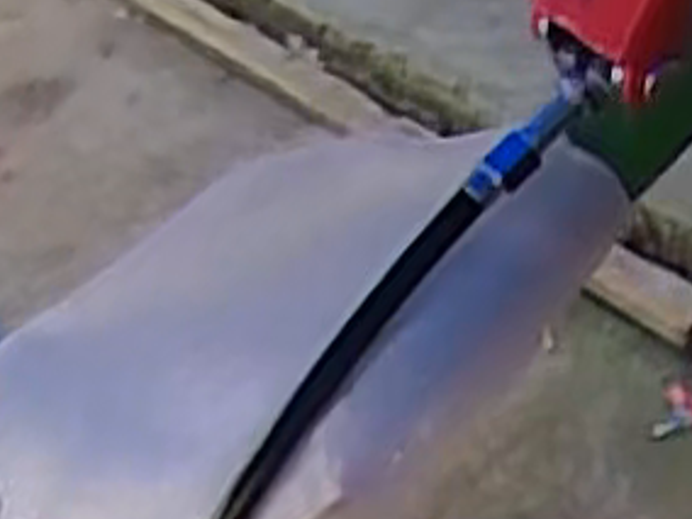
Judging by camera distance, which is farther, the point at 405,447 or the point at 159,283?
the point at 159,283

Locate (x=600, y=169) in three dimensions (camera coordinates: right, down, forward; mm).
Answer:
(52, -18, 348)

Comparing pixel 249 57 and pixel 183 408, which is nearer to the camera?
pixel 183 408

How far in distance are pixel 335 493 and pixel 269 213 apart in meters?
0.066

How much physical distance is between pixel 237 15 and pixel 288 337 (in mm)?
2500

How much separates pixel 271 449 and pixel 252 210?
0.056 metres

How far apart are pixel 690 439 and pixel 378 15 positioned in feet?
2.787

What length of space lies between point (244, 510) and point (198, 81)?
8.244ft

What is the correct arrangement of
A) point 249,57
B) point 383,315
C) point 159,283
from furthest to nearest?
point 249,57, point 159,283, point 383,315

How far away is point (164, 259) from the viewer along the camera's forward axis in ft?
1.274

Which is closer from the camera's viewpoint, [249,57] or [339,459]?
[339,459]

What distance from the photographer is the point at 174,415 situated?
1.193ft

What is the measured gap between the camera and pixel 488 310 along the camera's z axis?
34.7 cm

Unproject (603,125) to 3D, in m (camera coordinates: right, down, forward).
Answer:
(0.051, -0.027, 0.340)

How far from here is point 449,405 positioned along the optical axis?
35.0 centimetres

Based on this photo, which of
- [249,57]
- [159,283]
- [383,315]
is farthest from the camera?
[249,57]

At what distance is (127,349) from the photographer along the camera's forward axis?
1.247 feet

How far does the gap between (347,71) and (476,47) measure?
0.218m

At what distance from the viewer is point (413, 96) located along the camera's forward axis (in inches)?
100.21

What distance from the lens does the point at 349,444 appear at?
34.2 centimetres

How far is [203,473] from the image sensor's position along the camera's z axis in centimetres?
35.6

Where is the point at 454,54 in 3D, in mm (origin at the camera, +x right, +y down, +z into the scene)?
(156, -295, 2474)

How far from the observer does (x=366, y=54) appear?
8.377 feet
